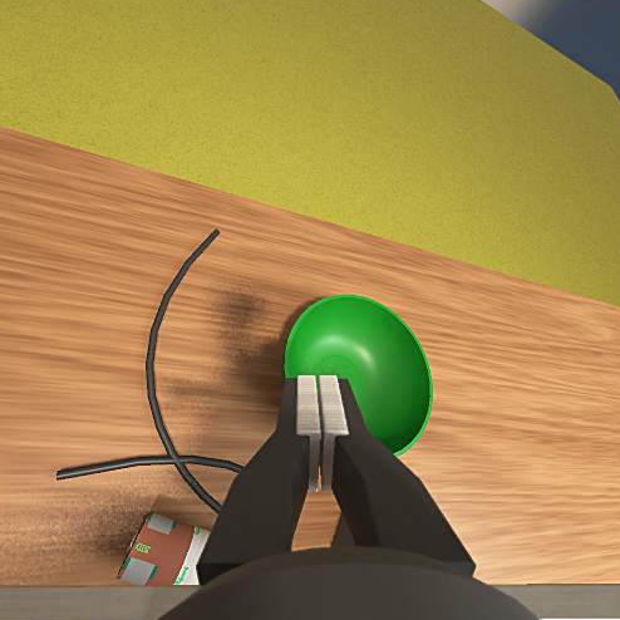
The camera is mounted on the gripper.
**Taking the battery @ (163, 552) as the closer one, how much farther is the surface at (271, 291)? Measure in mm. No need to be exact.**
~131 millimeters.

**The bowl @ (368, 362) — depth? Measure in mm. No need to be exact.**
~291 millimeters.

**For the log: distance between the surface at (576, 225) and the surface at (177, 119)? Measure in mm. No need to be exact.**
~2569 millimeters.

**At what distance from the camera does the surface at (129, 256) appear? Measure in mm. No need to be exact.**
~251 millimeters.

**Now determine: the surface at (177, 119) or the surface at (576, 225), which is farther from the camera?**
The surface at (576, 225).

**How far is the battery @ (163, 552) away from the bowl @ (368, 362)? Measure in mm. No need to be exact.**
~206 millimeters.

